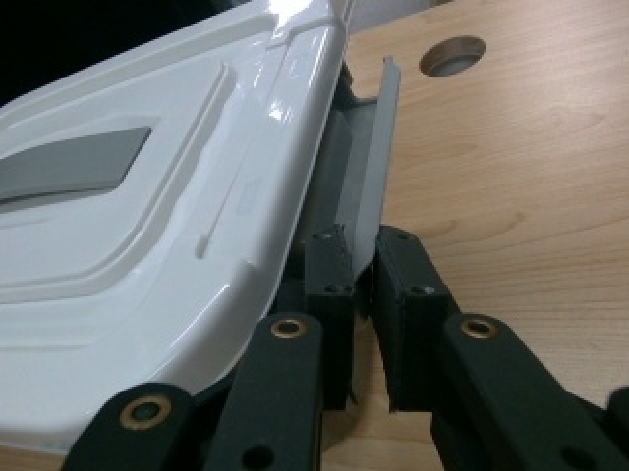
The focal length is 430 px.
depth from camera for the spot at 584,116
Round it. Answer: ~0.24 metres
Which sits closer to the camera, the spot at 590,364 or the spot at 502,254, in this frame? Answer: the spot at 590,364
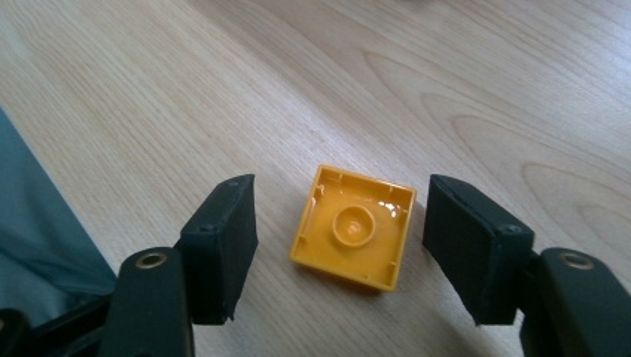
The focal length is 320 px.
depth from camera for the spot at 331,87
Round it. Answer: ~0.13 metres
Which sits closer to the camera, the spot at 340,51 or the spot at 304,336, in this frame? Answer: the spot at 304,336
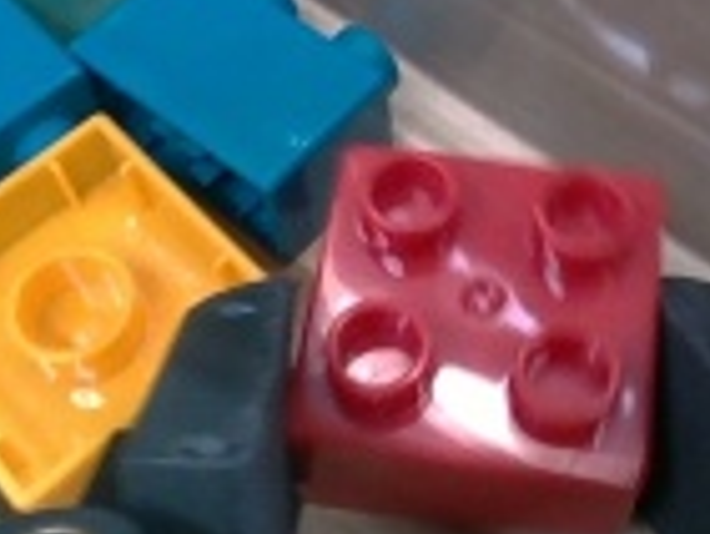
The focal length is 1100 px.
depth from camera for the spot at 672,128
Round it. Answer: ~0.13 metres
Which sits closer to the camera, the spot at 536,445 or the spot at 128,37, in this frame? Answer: the spot at 536,445
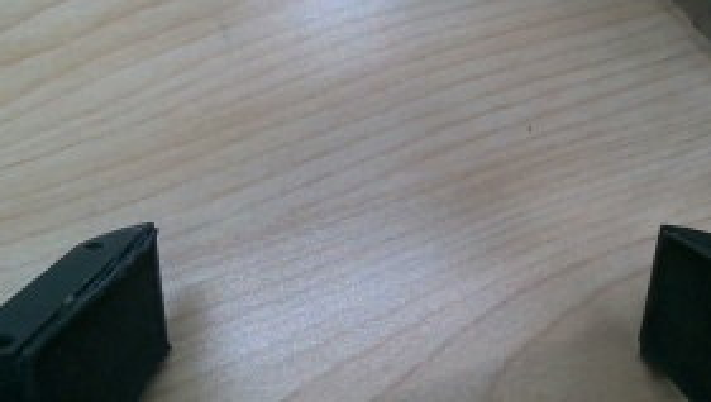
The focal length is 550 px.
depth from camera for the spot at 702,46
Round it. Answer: ~0.13 metres
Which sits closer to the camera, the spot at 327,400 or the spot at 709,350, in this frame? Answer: the spot at 709,350
